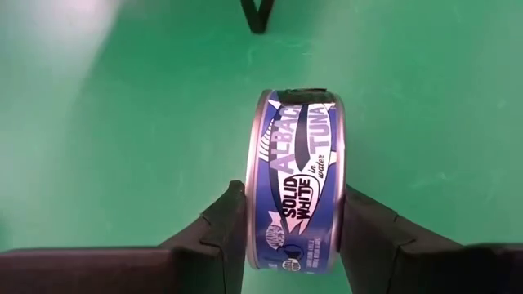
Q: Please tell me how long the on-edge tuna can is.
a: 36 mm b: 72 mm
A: b
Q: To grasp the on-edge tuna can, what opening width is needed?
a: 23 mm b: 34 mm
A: b
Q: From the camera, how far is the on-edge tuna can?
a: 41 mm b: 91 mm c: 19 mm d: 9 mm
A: b
